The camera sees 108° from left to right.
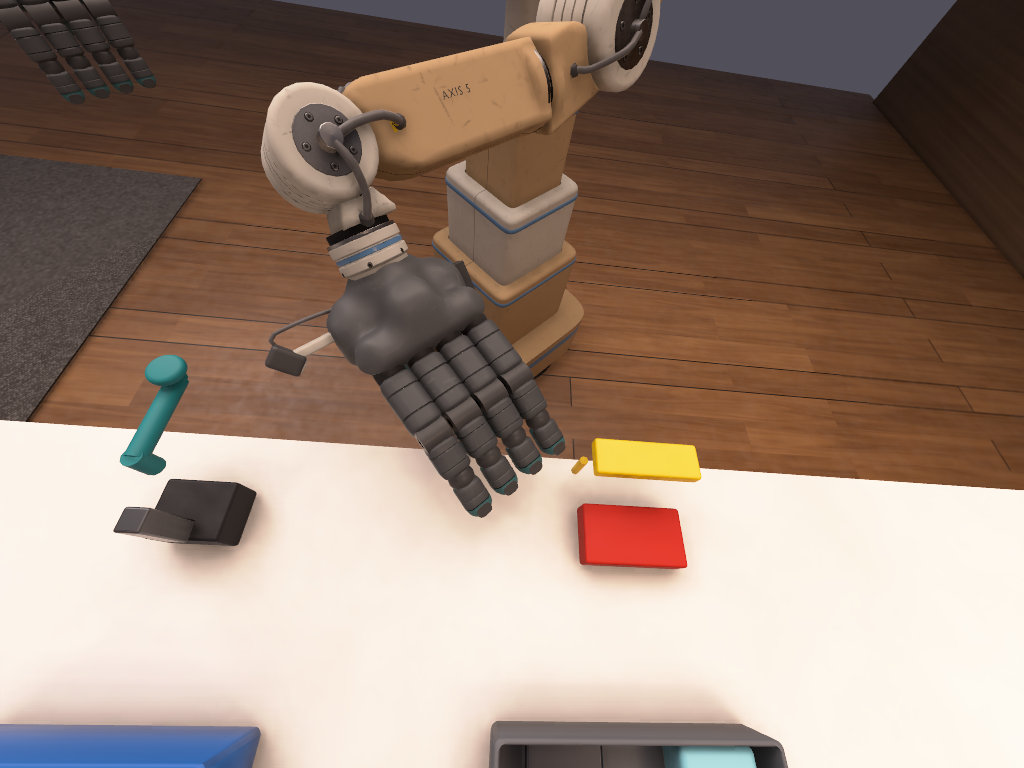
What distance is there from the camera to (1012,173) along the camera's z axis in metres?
2.248

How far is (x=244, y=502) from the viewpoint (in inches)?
13.79

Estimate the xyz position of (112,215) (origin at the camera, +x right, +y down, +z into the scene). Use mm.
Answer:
(-1723, -727, 1625)

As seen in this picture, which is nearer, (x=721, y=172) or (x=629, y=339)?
(x=629, y=339)

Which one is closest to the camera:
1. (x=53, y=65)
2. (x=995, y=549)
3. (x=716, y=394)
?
(x=995, y=549)

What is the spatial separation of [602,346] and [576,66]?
1279mm

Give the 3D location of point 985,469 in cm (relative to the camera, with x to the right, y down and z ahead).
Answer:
(189.1, 34.1, 150.5)

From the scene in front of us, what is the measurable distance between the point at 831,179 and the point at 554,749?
3406 mm

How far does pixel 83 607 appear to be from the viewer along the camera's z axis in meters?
0.314

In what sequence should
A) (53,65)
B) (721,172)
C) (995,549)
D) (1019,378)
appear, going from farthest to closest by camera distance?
(721,172) > (1019,378) > (53,65) > (995,549)

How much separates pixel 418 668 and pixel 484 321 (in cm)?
30.1

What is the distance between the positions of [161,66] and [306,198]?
3262mm

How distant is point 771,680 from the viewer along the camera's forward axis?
34.3cm

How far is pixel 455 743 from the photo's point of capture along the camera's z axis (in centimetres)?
29.9

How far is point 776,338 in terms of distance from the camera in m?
1.724

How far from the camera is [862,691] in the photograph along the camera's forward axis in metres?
0.347

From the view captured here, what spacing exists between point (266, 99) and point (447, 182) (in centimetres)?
210.0

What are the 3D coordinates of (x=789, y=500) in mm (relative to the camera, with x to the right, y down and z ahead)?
(316, 133, 430)

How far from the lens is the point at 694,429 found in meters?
1.446

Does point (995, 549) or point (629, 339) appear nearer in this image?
point (995, 549)

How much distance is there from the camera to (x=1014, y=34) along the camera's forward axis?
229.1 centimetres

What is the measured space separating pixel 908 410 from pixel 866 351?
30.3cm

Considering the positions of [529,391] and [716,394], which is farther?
[716,394]
